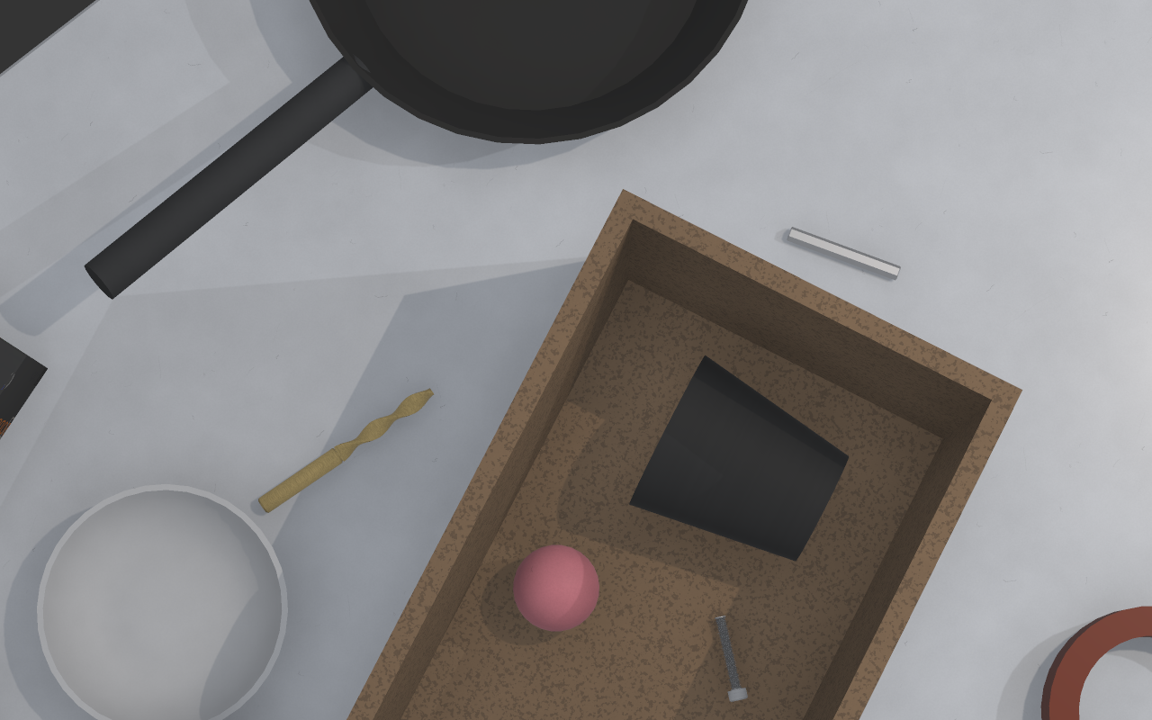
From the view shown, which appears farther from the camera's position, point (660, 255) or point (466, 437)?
point (466, 437)

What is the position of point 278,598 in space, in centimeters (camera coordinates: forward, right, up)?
(130.4, -14.8, -11.8)

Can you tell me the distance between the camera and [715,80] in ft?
4.469

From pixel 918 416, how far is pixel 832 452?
2.24 inches

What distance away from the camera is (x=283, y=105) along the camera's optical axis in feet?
4.313

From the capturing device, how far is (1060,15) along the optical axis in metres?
1.365

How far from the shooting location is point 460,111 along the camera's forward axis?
4.387 feet

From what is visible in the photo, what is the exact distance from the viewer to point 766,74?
4.470ft

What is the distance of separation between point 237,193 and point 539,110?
166mm

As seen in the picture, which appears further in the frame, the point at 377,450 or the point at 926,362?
the point at 377,450

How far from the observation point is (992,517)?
4.367ft

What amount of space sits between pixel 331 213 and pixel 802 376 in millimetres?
256

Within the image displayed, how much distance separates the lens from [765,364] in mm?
1339

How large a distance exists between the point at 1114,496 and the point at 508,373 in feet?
1.033

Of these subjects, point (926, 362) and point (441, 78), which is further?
point (441, 78)

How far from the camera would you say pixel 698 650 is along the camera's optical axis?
132.0 cm

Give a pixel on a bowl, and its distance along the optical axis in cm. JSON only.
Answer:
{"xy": [162, 607], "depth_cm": 132.4}

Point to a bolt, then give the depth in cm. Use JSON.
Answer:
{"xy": [730, 663], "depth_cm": 131.3}

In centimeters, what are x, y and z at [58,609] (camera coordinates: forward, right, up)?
(131.1, -25.8, -12.5)
